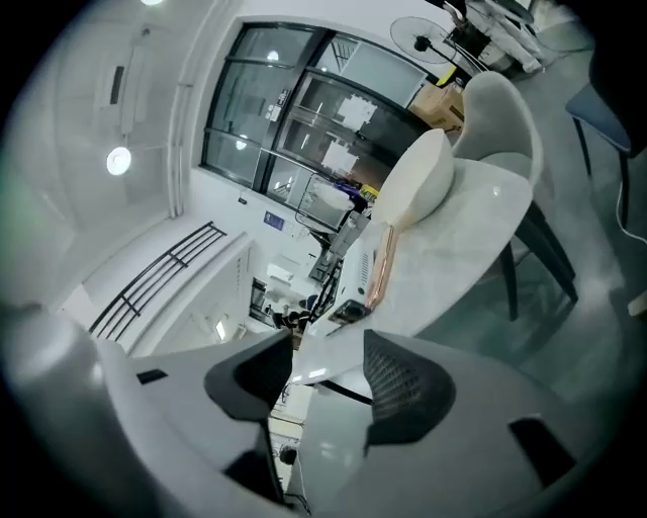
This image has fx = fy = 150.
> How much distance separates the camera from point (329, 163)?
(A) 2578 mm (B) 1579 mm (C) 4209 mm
(A) 2578 mm
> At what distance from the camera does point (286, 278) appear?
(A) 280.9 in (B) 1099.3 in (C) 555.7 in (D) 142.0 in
(D) 142.0 in
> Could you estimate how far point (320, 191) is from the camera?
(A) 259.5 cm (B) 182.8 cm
(A) 259.5 cm
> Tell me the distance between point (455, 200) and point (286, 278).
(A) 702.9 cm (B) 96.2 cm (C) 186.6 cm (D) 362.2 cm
(D) 362.2 cm
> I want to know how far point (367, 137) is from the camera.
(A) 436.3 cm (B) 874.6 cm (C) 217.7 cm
(C) 217.7 cm
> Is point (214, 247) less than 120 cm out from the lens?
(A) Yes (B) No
(B) No
